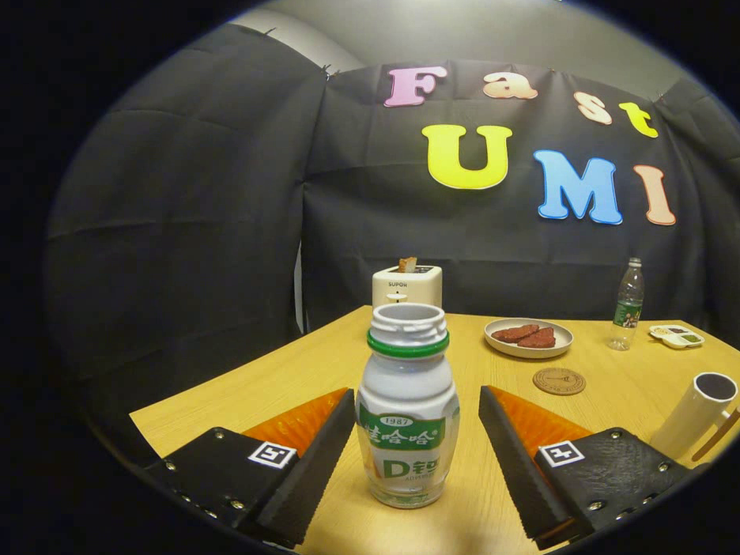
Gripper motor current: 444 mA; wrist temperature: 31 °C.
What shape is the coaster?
The coaster is round.
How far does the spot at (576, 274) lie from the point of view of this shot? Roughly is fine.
Somewhere near 61 cm.
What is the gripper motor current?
The gripper motor current is 444 mA.
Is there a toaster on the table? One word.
Yes
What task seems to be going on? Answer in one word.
Grasping
